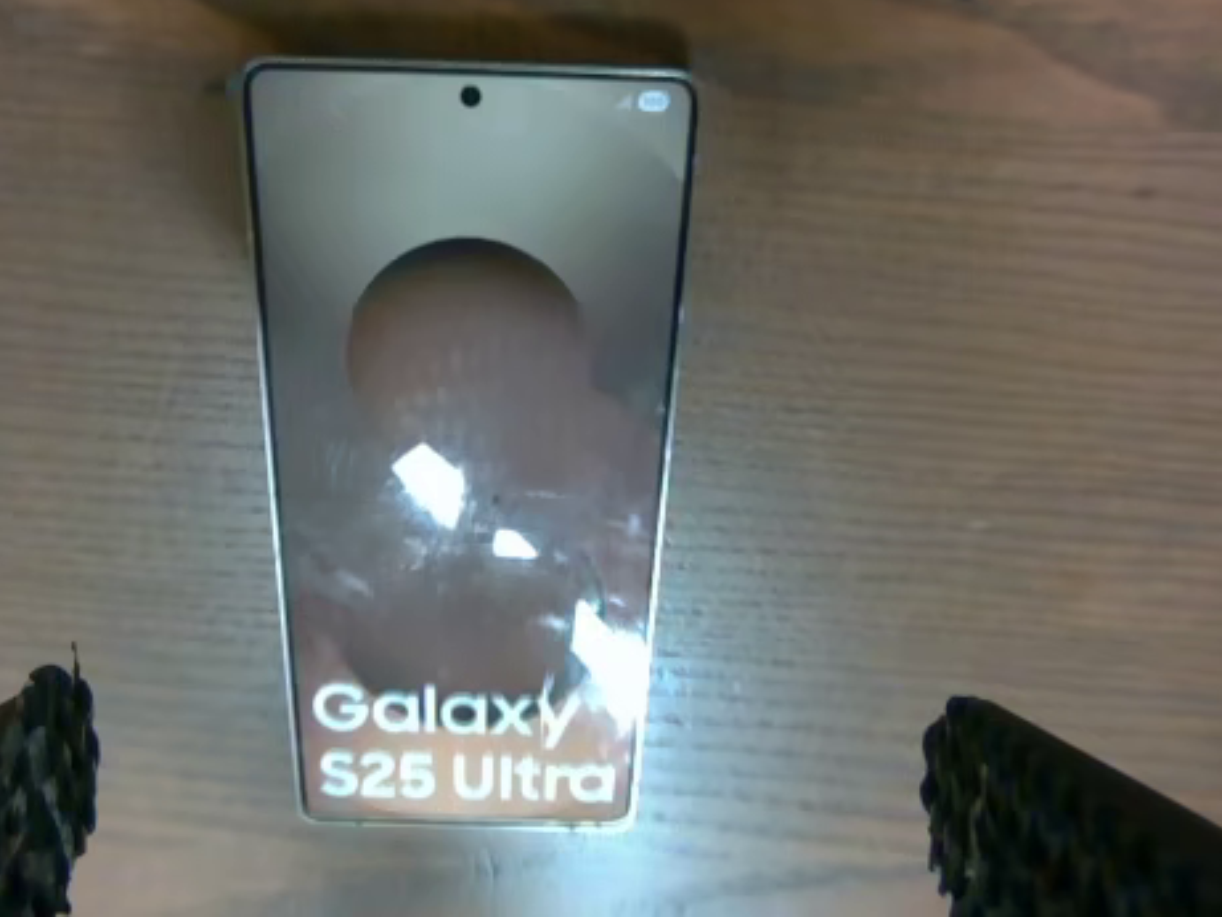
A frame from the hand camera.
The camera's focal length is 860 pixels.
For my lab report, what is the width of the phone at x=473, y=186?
Around 7.6 centimeters across.

